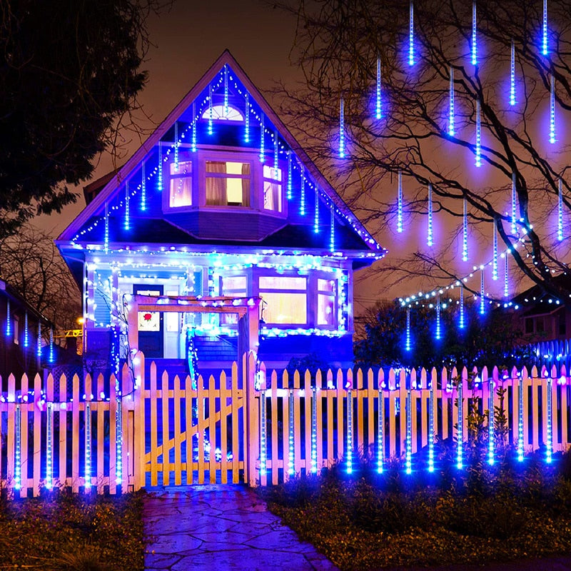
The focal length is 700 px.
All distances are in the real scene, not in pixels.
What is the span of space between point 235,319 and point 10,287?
28.6ft

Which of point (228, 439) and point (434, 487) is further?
point (228, 439)

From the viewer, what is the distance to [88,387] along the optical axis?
784 centimetres

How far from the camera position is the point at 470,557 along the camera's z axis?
541 centimetres

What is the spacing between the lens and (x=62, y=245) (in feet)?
59.2

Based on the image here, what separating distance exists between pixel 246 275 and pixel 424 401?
35.9 ft

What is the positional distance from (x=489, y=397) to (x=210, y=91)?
42.2 ft

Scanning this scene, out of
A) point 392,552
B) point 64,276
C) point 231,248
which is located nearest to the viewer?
point 392,552

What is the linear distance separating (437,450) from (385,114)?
6.32 metres

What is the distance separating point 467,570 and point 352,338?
15.2 metres

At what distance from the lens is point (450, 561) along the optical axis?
5332 mm

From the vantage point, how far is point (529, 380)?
31.4ft

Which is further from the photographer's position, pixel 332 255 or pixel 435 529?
pixel 332 255

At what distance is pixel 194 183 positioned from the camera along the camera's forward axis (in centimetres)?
1909

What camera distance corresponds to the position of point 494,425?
8.98 m

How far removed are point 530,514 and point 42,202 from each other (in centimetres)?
1208

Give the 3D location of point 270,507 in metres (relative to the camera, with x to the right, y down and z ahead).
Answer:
(-0.16, 2.24, 7.12)

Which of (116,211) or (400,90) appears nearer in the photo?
(400,90)

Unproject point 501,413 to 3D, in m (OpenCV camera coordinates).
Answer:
(2.62, 1.56, 8.54)

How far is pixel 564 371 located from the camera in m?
10.0

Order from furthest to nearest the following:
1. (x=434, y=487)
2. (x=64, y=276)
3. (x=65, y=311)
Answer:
(x=65, y=311), (x=64, y=276), (x=434, y=487)

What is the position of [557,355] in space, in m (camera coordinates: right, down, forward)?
(6.62, 1.71, 17.14)

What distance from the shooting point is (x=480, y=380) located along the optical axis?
9.41 metres
